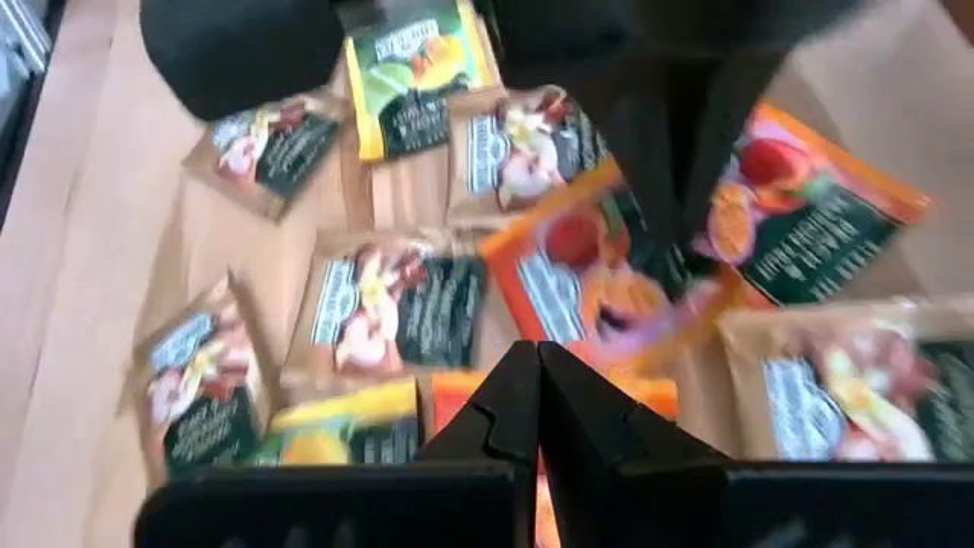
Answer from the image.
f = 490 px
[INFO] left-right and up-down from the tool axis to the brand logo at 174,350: Left 0.15 m, down 0.05 m
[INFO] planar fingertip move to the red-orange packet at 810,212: Right 0.09 m, up 0.02 m
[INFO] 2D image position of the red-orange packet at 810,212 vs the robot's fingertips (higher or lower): Higher
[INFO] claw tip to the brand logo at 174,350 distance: 0.18 m
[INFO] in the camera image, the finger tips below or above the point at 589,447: Above
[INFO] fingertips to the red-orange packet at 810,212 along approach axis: 0.06 m
